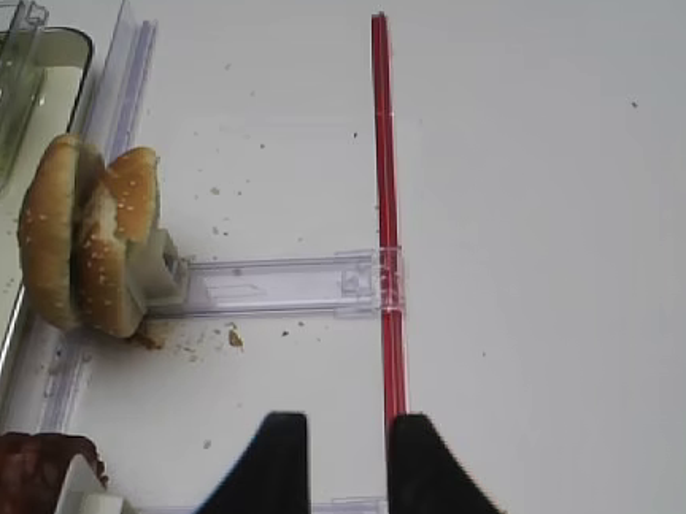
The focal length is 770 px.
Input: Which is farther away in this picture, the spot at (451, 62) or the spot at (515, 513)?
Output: the spot at (451, 62)
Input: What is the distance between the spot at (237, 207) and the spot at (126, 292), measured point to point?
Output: roughly 4.3 in
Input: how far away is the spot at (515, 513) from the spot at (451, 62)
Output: roughly 11.5 in
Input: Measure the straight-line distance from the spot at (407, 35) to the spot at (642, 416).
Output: roughly 11.4 in
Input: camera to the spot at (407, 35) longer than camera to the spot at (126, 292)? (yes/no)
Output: yes
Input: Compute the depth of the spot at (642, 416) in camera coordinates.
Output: roughly 13.7 in
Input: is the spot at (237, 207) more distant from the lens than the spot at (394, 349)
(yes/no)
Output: yes
